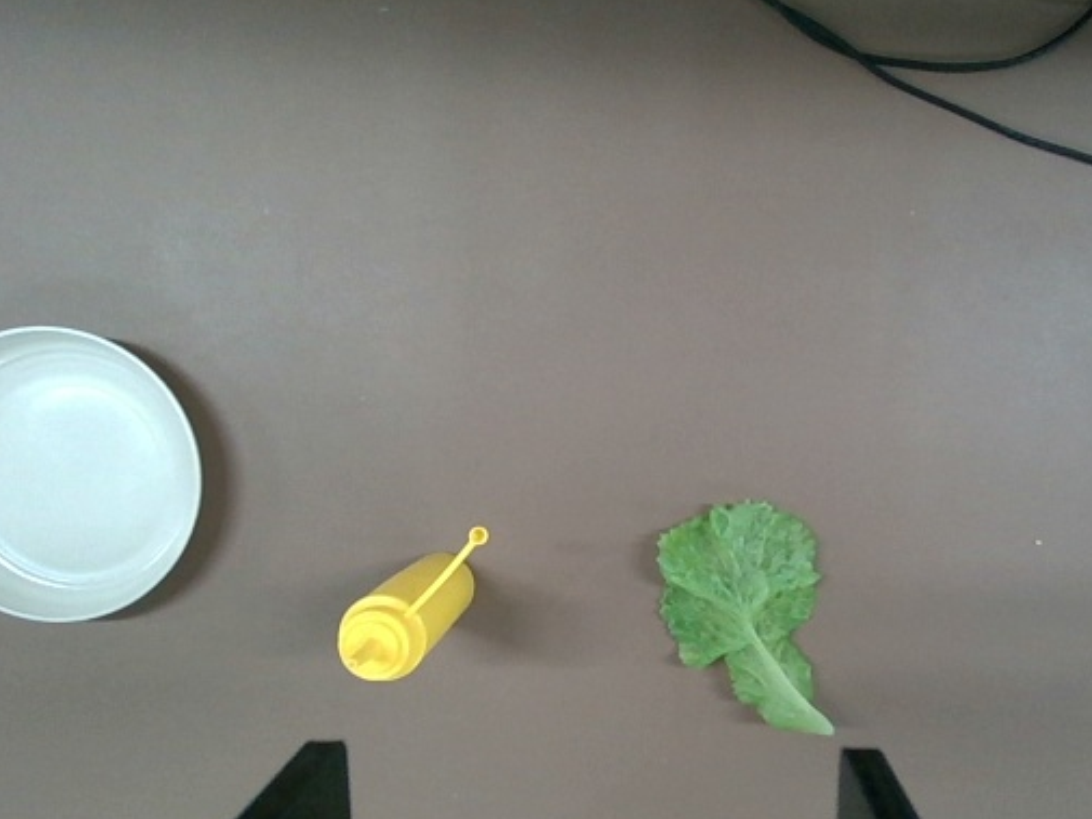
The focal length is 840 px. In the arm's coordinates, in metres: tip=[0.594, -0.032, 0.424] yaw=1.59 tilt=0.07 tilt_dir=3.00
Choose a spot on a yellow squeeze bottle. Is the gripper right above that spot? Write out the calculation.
Yellow squeeze bottle: pixel (405, 621)
Going straight down, the gripper lands at: (629, 517)
Error right in the picture ≈ -0.118 m
Error up in the picture ≈ -0.038 m
Picture right, in the arm's axes = (cos(yaw), sin(yaw)) = (cos(1.59), sin(1.59)) = (-0.019, 1.000)
Picture up, in the arm's axes = (-sin(yaw), cos(yaw)) = (-1.000, -0.019)
Move = error right × picture right + error up × picture up = -0.118 × (-0.019, 1.000) + (-0.038) × (-1.000, -0.019) = (0.040, -0.117) m
Goal = tip + move = (0.594, -0.032) + (0.040, -0.117) = (0.634, -0.149) m
Length of the move = √(0.040² + (-0.117)²) = 0.124 m
Lined up (within 0.02 m)? 0.124 ≥ 0.02, so no
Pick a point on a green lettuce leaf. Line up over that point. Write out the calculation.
Green lettuce leaf: pixel (742, 599)
Going straight down, the gripper lands at: (629, 517)
Error right in the picture ≈ 0.077 m
Error up in the picture ≈ -0.055 m
Picture right, in the arm's axes = (cos(yaw), sin(yaw)) = (cos(1.59), sin(1.59)) = (-0.019, 1.000)
Picture up, in the arm's axes = (-sin(yaw), cos(yaw)) = (-1.000, -0.019)
Move = error right × picture right + error up × picture up = 0.077 × (-0.019, 1.000) + (-0.055) × (-1.000, -0.019) = (0.054, 0.078) m
Goal = tip + move = (0.594, -0.032) + (0.054, 0.078) = (0.648, 0.046) m
Length of the move = √(0.054² + 0.078²) = 0.095 m
Lined up before the move (within 0.02 m)? 0.095 ≥ 0.02, so no
